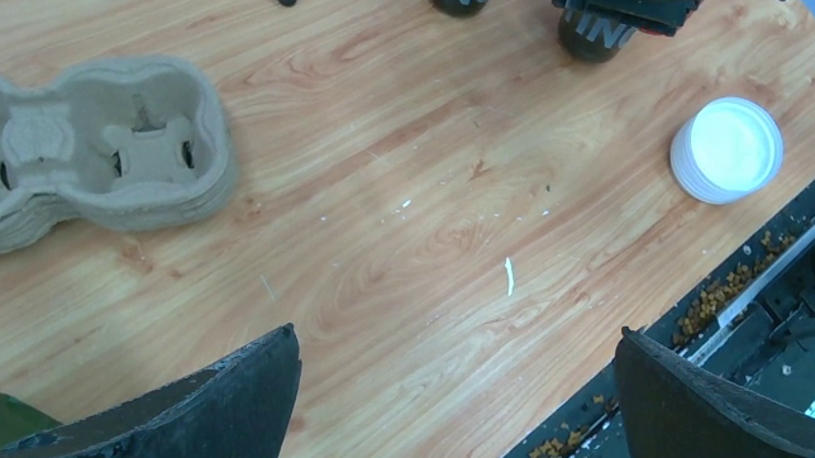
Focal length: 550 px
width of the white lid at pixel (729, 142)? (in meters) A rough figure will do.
0.11 m.
